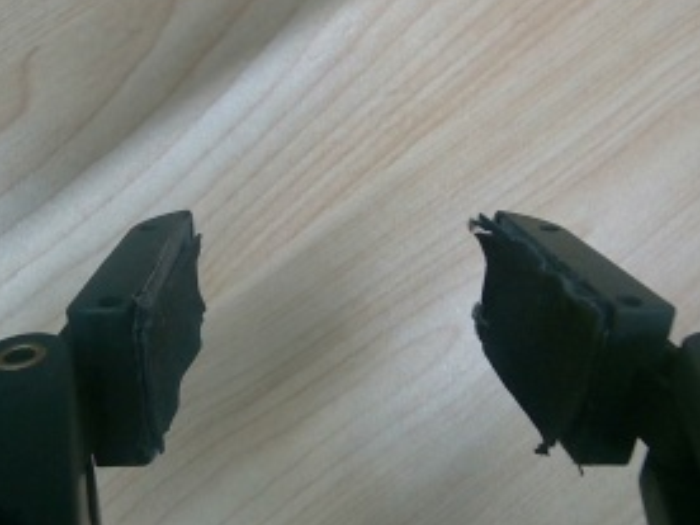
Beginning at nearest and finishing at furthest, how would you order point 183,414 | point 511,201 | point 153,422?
1. point 153,422
2. point 183,414
3. point 511,201

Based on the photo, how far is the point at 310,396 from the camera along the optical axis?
0.489 ft

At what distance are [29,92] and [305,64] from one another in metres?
0.077

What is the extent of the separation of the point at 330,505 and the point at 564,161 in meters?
0.119

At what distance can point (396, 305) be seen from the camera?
15.5 centimetres

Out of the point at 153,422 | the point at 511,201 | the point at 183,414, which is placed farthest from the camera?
the point at 511,201

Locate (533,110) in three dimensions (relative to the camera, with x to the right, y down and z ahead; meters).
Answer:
(0.054, -0.045, 0.167)

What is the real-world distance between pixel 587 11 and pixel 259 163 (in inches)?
4.33

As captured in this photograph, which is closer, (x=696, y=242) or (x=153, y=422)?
(x=153, y=422)

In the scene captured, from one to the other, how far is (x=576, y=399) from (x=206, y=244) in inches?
3.94

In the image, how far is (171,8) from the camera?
0.153m

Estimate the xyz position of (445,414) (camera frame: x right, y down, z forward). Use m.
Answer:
(0.026, 0.042, 0.155)

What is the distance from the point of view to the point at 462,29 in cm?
16.6

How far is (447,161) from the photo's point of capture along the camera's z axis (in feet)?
0.530

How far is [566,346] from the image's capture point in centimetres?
8.7

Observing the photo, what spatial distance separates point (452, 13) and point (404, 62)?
0.021 meters

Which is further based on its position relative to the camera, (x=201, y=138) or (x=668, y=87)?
(x=668, y=87)

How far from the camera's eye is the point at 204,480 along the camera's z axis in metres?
0.143

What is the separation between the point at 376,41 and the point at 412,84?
0.016 meters

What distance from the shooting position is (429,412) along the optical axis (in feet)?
0.505

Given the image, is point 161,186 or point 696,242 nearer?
point 161,186

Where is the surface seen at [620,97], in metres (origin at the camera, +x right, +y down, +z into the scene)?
(0.081, -0.049, 0.172)

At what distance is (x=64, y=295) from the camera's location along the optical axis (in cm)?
14.1
